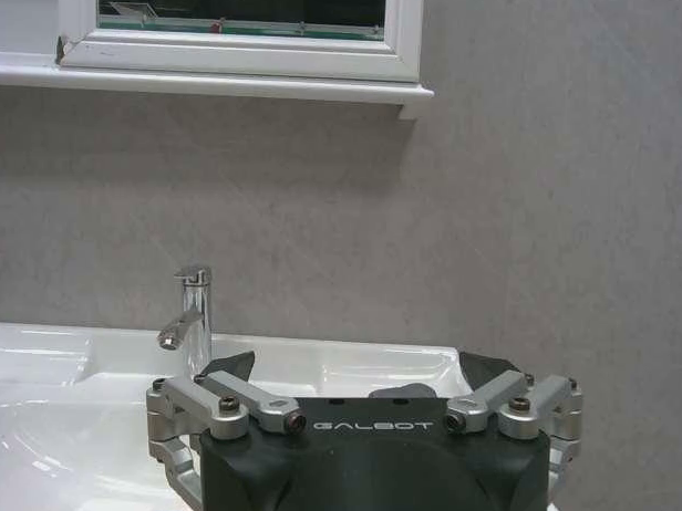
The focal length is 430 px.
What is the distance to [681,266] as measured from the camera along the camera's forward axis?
698 mm

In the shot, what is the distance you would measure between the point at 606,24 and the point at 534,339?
0.50 m

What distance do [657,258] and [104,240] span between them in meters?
0.90

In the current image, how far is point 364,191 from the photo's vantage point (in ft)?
2.25

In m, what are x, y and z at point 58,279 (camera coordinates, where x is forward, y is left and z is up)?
(0.698, 0.468, -0.039)

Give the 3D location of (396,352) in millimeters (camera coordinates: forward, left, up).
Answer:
(683, -88, -155)

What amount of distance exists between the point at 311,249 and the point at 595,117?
1.621 ft

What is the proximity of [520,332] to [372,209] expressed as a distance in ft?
1.05

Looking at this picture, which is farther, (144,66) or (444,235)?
(444,235)

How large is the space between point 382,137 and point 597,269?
1.346ft

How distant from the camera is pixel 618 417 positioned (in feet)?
2.36

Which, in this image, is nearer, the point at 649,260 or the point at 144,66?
the point at 144,66

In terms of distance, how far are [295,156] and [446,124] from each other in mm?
244

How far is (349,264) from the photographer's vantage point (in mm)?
697

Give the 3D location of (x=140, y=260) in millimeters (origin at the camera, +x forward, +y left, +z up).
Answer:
(696, 329, -8)

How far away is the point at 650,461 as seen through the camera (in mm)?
725

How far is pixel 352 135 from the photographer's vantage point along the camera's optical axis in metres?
0.68

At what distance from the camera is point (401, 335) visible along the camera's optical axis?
0.71 metres

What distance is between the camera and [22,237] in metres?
0.69

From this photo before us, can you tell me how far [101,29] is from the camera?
0.57m
